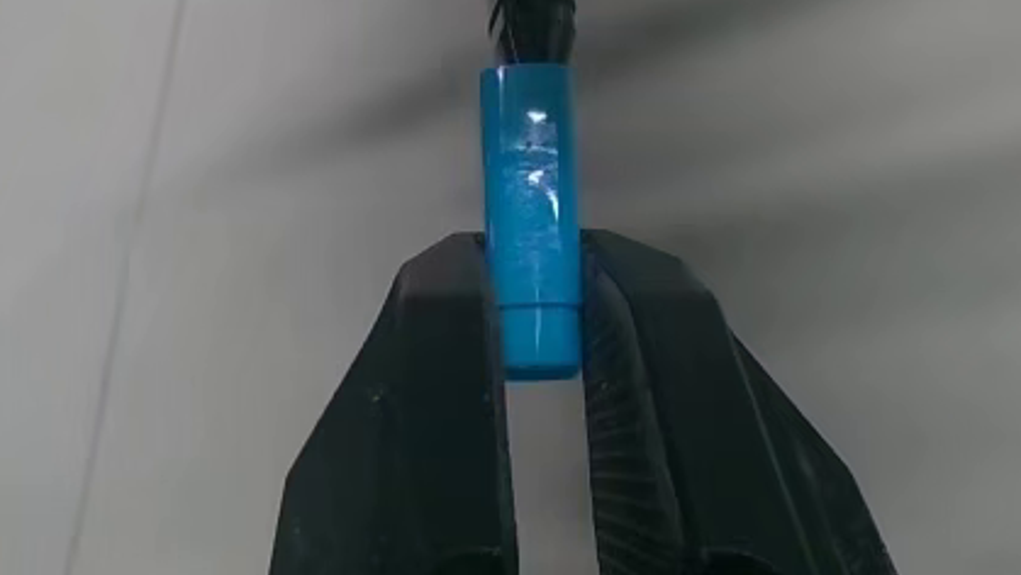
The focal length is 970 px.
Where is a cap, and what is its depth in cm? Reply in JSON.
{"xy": [532, 218], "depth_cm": 9.9}
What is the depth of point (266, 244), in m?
0.22
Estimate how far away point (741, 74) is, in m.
0.16
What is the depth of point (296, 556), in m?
0.06
